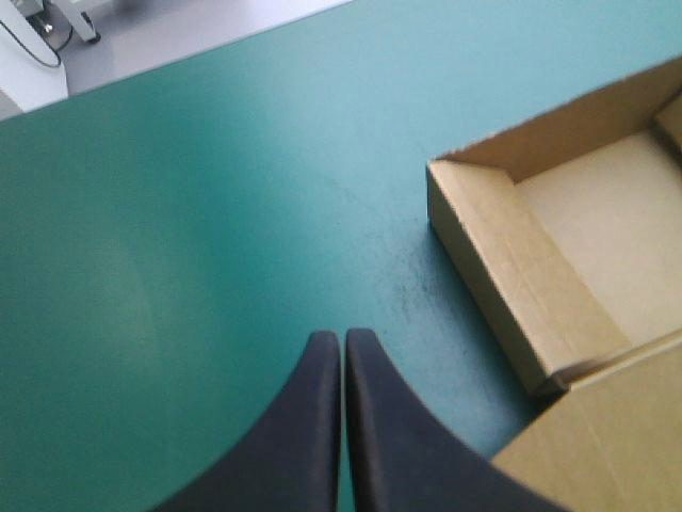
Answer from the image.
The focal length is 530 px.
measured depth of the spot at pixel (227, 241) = 52 centimeters
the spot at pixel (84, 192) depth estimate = 58 centimeters
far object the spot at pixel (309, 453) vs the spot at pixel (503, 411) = The spot at pixel (503, 411)
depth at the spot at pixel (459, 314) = 45 centimeters
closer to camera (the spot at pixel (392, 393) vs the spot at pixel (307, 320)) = The spot at pixel (392, 393)
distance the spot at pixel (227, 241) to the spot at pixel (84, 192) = 18 centimeters
